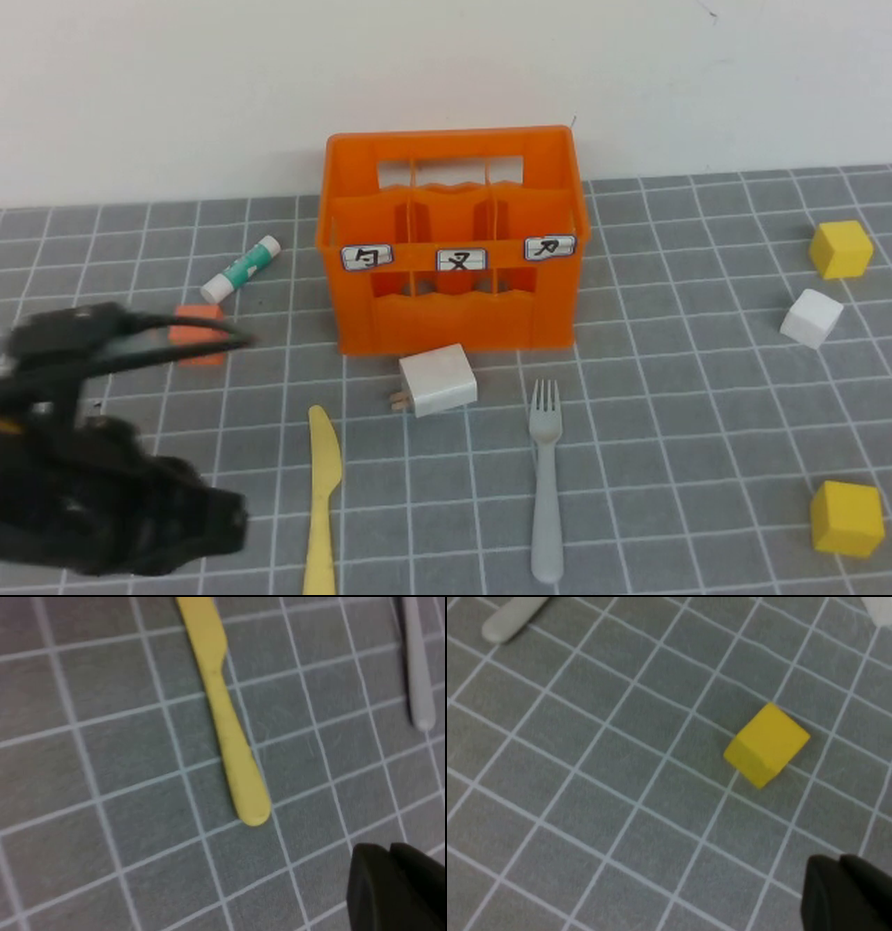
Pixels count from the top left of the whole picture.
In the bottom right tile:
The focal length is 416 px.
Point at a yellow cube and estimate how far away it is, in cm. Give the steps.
Position in the image: (767, 744)
Edge pixels: (741, 773), (790, 718)
Apparent span = √((790 - 741)² + (773 - 718)²) = 74 px
Real span ≈ 4.9 cm
Distance from the camera = focal length × real span / apparent span = 416 × 4.9 / 74 = 27.5 cm
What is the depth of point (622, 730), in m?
0.292
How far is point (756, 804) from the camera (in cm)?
28.5
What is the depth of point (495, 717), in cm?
28.4
